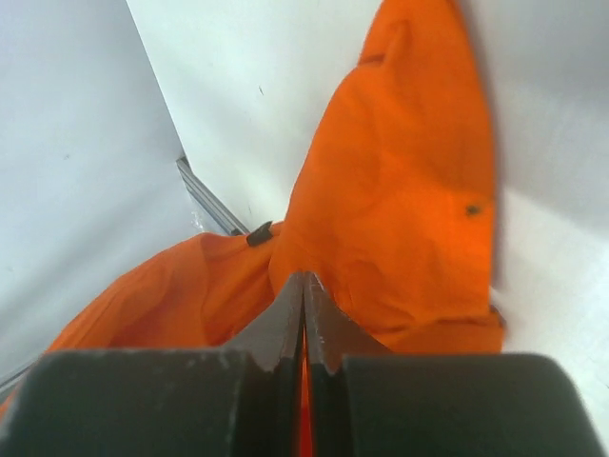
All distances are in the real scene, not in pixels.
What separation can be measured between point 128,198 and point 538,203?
2.369 feet

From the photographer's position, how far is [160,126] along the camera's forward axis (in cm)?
67.0

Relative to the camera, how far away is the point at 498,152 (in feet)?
0.539

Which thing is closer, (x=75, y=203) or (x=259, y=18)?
(x=259, y=18)

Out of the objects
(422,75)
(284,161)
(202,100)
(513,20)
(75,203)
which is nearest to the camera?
(513,20)

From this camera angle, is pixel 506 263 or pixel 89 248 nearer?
pixel 506 263

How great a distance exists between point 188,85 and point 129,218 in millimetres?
405

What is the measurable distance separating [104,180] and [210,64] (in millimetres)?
415

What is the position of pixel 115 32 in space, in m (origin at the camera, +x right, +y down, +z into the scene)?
(-0.276, -0.291, 0.533)

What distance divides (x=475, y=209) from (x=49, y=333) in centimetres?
90.8

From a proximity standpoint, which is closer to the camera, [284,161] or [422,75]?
[422,75]

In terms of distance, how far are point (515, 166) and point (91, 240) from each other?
76.6cm

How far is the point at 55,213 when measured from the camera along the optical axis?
64.6 centimetres

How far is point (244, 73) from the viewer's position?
1.044ft

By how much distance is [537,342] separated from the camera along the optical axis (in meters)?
0.206

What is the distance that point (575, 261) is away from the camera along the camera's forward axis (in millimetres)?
162

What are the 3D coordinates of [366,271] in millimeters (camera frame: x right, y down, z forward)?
(38, 24, 231)

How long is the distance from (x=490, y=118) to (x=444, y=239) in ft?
0.221

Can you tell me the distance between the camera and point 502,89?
14.8 cm

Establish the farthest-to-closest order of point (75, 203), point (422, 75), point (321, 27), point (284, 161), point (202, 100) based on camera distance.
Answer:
point (75, 203) > point (202, 100) > point (284, 161) > point (321, 27) > point (422, 75)

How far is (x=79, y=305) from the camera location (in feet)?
2.614

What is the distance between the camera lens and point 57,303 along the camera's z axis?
0.758 m

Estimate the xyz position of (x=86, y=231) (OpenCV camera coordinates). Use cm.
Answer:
(-42.1, -0.4, 70.7)
